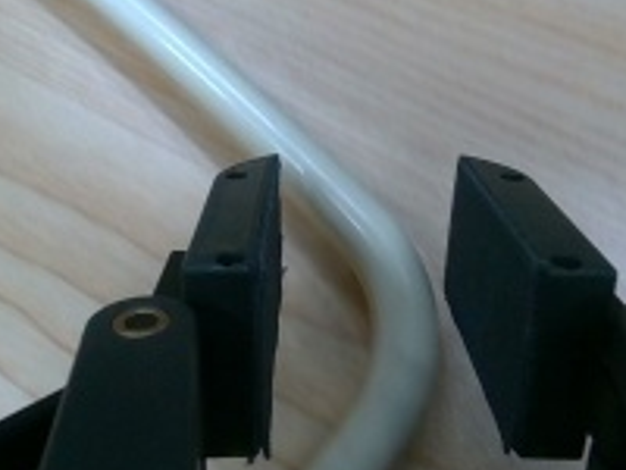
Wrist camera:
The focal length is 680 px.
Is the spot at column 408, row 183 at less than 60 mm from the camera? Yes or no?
No.

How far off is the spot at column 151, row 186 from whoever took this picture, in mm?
Its depth is about 128 mm.

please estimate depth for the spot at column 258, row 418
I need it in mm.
Depth: 79 mm.

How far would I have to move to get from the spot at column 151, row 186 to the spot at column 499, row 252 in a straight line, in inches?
My estimate is 2.8 in.

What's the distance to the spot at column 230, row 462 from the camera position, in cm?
It's 11.4 cm away.

